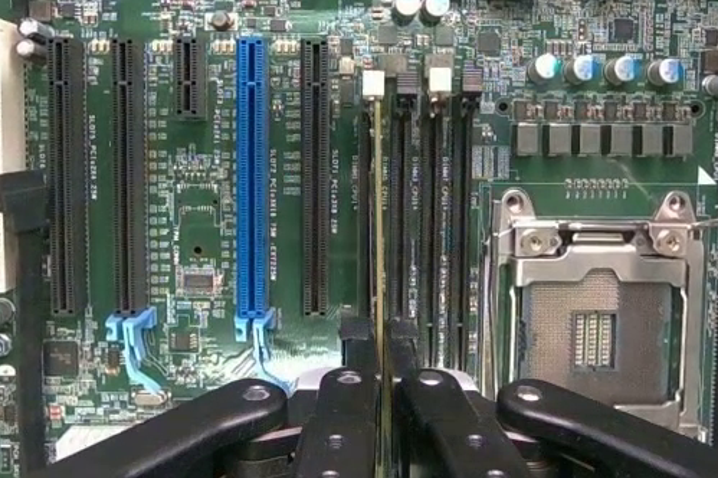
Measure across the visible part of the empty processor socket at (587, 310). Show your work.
True size ≈ 6.7 cm
Endpoints: (512, 309), (701, 312)
Size in the image = √((701 − 512)² + (312 − 309)²) = 189 px
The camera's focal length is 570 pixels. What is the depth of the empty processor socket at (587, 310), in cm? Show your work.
Depth = focal length × true size / size in the image = 570 × 6.7 / 189 = 20.2 cm
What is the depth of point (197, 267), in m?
0.192
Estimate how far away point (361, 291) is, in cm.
19.2
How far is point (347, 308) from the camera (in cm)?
19.3
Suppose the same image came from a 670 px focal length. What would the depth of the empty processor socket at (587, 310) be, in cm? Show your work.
Depth = focal length × true size / size in the image = 670 × 6.7 / 189 = 23.8 cm
